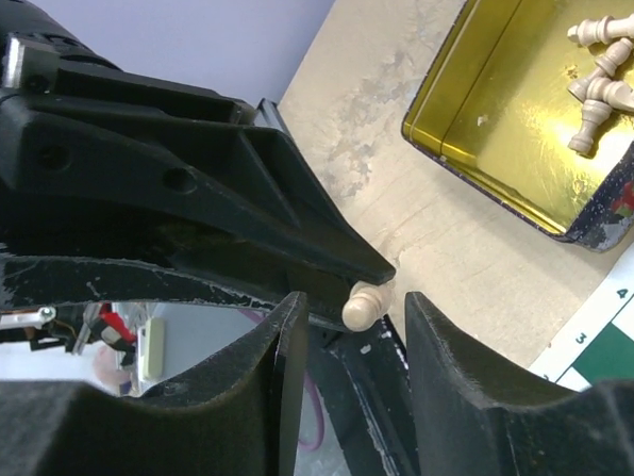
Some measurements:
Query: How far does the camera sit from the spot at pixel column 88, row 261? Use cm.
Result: 15.1 centimetres
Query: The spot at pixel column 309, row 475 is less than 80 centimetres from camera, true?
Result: yep
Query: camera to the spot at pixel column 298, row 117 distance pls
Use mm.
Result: 613 millimetres
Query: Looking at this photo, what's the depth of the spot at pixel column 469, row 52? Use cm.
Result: 35.2 centimetres
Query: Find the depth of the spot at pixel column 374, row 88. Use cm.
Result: 48.9 centimetres
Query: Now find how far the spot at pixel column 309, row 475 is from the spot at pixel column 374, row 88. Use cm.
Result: 39.9 centimetres
